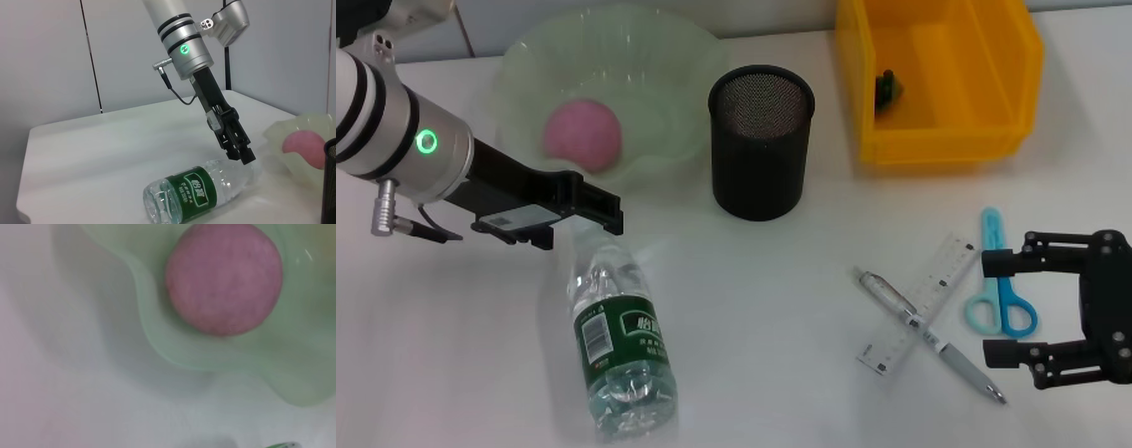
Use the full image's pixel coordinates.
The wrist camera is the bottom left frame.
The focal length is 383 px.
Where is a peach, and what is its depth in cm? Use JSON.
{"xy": [223, 276], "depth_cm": 18.4}
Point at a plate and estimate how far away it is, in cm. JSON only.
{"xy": [157, 344], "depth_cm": 16.8}
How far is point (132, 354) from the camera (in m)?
0.21
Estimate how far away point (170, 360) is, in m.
0.16
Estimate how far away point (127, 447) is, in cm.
19.6
